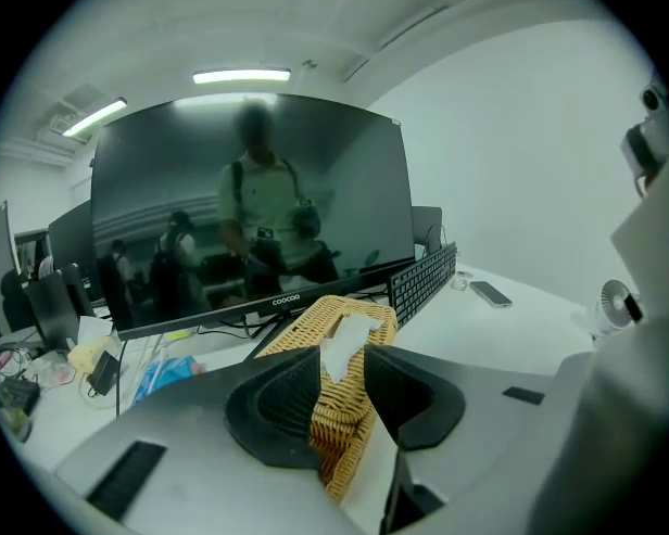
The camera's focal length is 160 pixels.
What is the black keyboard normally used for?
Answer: Typing on a computer
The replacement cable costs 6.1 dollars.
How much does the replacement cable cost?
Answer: 6.1 dollars
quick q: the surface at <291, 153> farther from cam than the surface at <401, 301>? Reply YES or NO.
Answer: NO
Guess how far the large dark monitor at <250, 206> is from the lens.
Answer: 211 mm
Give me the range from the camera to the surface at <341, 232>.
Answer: 279 mm
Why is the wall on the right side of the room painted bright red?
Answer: The wall on the right isn't red; it is white.
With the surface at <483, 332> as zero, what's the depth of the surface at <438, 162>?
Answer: 340 mm
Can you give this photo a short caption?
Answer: Robot gripper at a woven basket on an office desk
